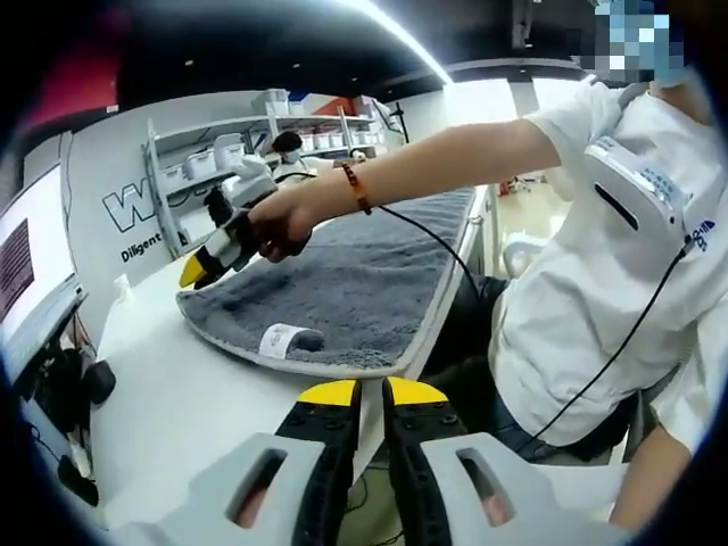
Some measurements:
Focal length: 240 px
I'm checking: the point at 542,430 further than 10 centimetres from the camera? yes
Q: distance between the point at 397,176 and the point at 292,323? 19.1 centimetres
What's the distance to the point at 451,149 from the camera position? 24.1 centimetres
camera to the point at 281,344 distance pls 14.3 centimetres
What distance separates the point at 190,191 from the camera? 207.7 centimetres
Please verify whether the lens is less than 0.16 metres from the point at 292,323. no
